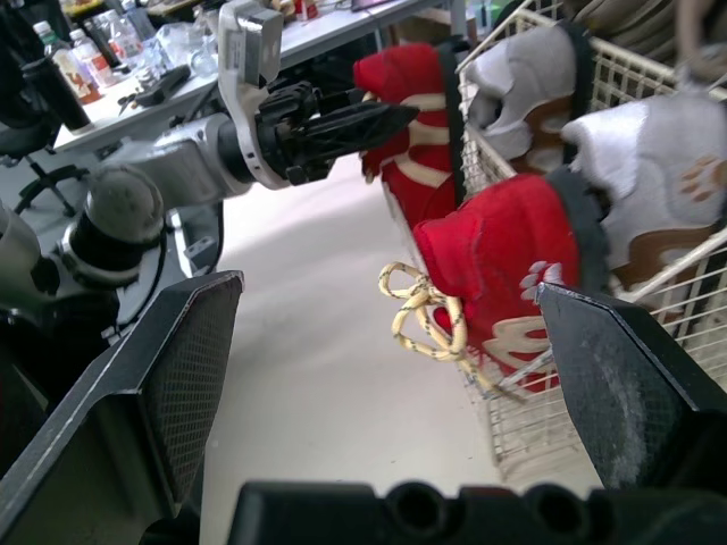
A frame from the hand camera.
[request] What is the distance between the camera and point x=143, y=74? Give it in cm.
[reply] 133.8 centimeters
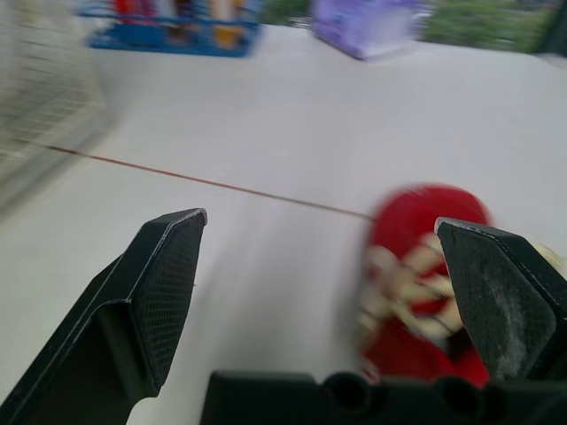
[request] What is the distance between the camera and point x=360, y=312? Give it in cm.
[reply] 17.9 centimeters
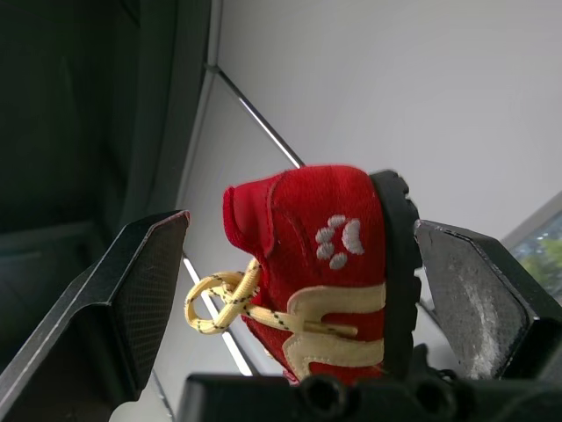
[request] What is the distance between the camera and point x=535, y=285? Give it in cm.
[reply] 6.7 centimeters
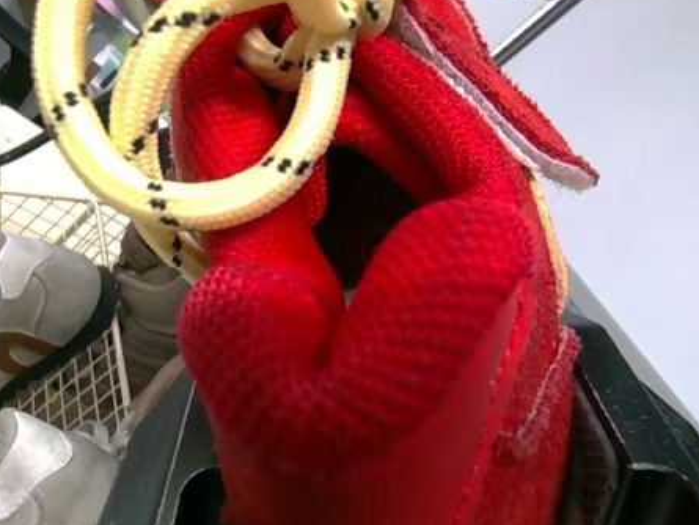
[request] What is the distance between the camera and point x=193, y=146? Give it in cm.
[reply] 6.5 centimeters
